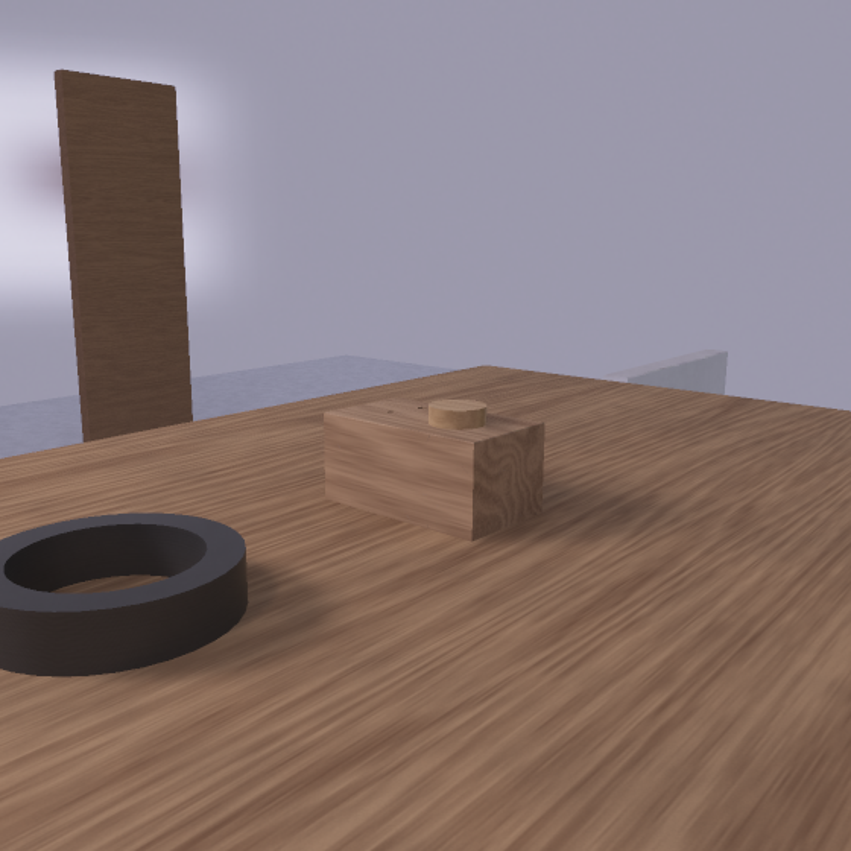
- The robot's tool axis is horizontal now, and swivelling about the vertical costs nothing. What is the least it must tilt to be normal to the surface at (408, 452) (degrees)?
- About 0 degrees.
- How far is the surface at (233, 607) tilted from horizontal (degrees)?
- About 90 degrees.
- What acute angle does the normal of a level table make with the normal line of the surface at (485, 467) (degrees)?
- About 90 degrees.
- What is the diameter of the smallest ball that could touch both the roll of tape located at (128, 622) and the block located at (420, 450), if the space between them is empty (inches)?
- About 4.2 inches.
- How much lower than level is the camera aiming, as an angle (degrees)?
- About 13 degrees.
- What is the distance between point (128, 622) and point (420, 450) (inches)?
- About 7.3 inches.
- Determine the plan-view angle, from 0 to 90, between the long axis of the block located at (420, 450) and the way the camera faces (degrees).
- About 49 degrees.
